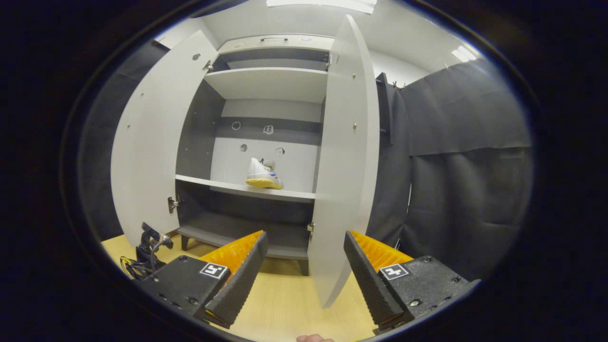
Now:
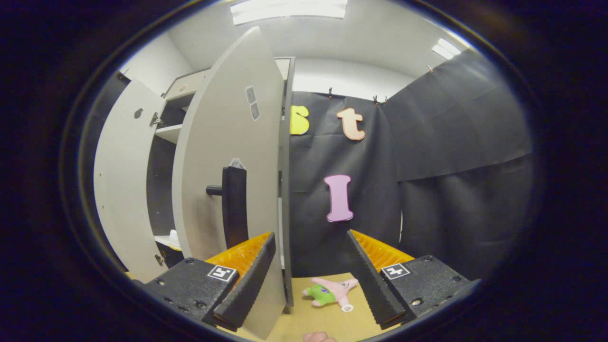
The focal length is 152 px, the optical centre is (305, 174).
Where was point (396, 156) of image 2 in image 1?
[410, 135]
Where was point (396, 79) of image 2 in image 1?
[413, 70]
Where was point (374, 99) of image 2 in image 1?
[394, 83]
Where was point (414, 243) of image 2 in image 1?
[421, 217]
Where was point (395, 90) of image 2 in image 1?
[413, 79]
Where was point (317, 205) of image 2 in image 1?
hidden
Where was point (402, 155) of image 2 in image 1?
[415, 133]
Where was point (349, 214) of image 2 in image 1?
hidden
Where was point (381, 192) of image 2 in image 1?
[394, 163]
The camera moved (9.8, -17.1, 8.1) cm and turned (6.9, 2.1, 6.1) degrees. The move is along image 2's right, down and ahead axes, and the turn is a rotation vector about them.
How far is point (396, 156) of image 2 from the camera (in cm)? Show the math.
Same point in image 1: (410, 135)
Lens distortion: too large to triangulate
Estimated depth ≈ 90.6 cm
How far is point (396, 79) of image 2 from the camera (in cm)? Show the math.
Same point in image 1: (413, 70)
Lens distortion: too large to triangulate
Estimated depth ≈ 117.7 cm
